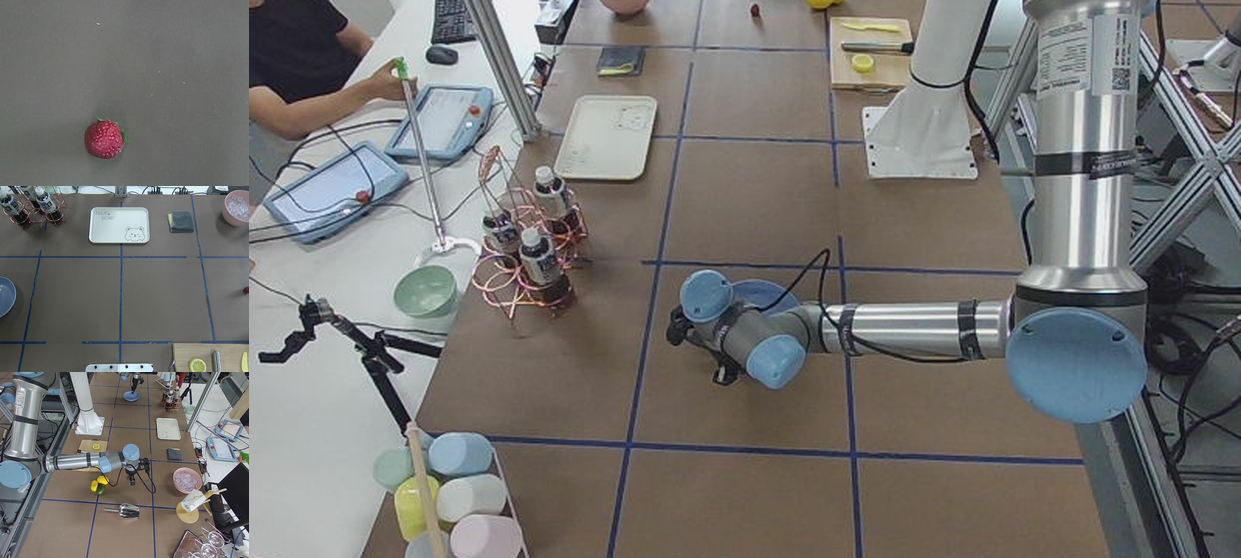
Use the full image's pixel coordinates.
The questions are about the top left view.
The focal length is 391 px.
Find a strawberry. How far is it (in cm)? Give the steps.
Location: (106, 139)
Edges: (85, 139), (123, 139)
Span in pixels = 123 − 85 = 38 px
Actual span ≈ 3.1 cm
Depth = focal length × actual span / span in pixels = 391 × 3.1 / 38 = 31.9 cm
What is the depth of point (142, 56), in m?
0.337
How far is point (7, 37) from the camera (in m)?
0.354
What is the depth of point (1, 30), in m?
0.355
